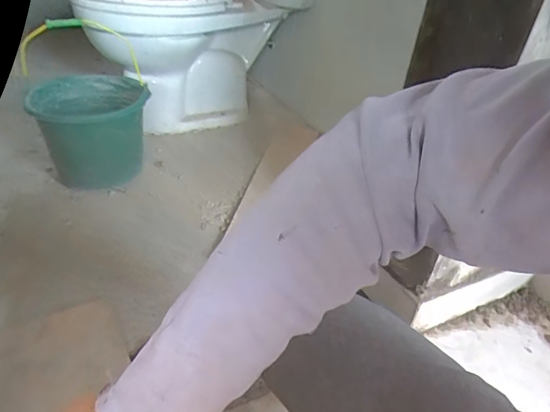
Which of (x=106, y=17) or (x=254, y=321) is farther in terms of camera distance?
(x=106, y=17)

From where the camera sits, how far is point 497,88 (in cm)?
22.3

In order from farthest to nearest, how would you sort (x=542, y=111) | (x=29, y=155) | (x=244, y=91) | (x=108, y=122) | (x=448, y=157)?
(x=244, y=91), (x=29, y=155), (x=108, y=122), (x=448, y=157), (x=542, y=111)

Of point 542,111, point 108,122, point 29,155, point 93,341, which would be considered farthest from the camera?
point 29,155

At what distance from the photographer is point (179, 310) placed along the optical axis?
0.25m

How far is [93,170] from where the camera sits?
105.7 centimetres

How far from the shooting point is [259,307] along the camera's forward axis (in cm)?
24.2

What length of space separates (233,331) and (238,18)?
42.44 inches

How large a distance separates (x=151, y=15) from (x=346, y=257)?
39.37 inches

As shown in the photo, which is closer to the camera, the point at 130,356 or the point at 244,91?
the point at 130,356

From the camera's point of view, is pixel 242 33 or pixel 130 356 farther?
pixel 242 33

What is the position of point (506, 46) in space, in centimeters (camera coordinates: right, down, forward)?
(32.5, -22.4, 61.7)

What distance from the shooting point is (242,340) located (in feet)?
0.79

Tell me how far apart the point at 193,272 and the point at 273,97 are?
753 mm

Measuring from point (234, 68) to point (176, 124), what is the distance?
0.24 metres

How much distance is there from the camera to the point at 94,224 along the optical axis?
97.3cm

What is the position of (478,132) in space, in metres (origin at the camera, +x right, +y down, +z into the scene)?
(0.102, -0.037, 0.221)

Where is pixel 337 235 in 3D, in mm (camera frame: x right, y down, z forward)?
(35, 16, 243)

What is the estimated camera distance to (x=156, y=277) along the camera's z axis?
0.89 metres

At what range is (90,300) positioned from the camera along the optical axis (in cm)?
81.5

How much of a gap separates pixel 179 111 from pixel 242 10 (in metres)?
0.35

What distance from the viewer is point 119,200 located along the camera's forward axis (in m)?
1.05

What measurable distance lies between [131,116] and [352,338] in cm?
75.6
